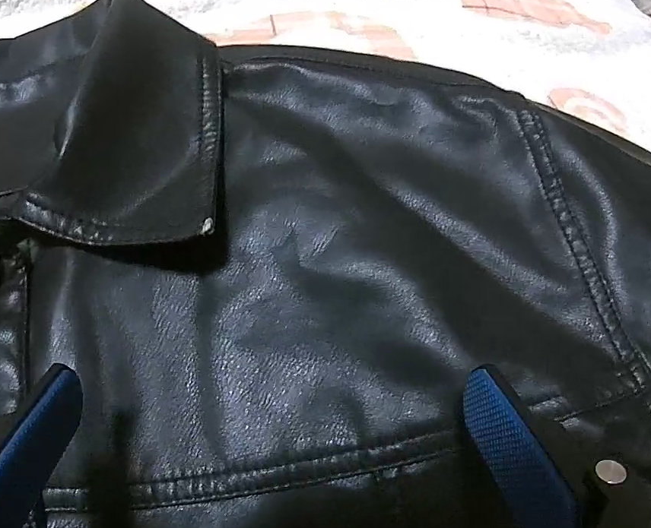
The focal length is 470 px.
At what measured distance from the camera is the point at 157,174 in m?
0.145

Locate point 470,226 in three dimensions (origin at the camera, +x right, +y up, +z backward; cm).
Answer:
(5.1, 1.3, -15.7)

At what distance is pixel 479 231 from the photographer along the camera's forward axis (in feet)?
0.512

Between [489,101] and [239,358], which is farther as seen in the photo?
[489,101]

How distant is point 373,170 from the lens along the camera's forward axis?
0.166 metres

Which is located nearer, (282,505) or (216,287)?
(282,505)

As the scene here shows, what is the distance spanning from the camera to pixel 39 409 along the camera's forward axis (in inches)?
3.32

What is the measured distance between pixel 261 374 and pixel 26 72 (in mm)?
175

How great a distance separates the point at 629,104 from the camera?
0.260 m

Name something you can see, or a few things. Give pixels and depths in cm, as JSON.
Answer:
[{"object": "black faux-leather jacket", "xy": [271, 292], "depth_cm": 14.6}]

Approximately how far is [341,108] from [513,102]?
76 millimetres

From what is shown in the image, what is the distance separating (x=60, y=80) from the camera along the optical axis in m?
0.164

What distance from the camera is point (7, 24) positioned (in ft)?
0.657

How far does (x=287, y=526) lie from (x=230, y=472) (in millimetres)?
23

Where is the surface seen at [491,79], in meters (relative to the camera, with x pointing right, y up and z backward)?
(0.097, 0.102, -0.239)

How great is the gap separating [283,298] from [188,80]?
9.2cm

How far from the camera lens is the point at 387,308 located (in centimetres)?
14.4

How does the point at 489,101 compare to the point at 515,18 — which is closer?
the point at 489,101
